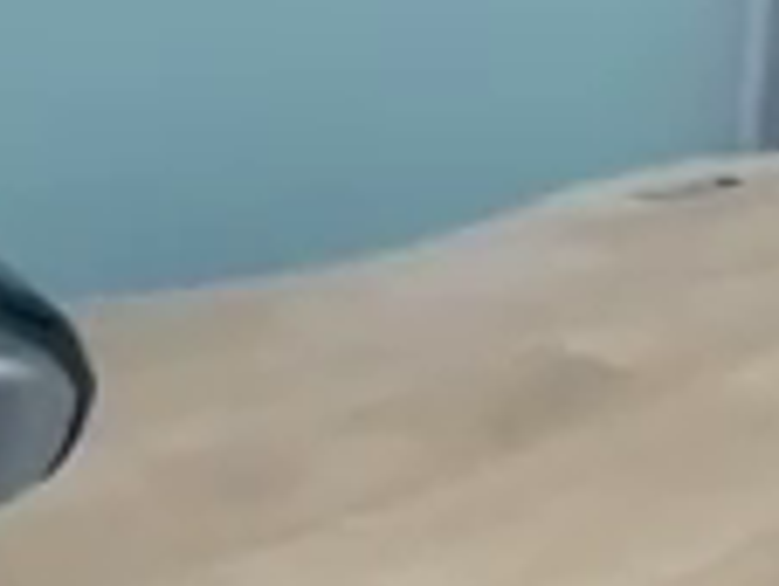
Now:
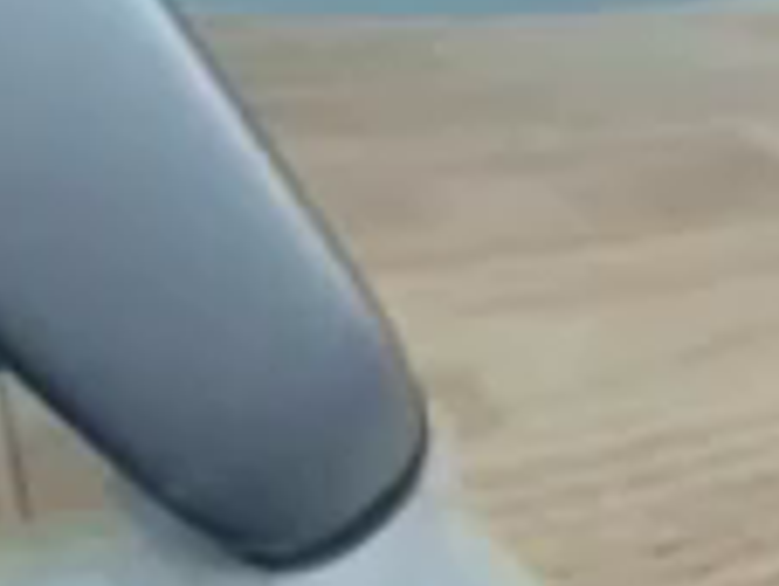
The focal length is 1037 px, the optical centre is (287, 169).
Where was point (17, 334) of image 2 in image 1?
moved
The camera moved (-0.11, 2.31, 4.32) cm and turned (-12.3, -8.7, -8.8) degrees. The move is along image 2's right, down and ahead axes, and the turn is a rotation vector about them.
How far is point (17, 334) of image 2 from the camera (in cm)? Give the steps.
In image 1: it moved, so can't triangulate
Depth ≈ 9.7 cm
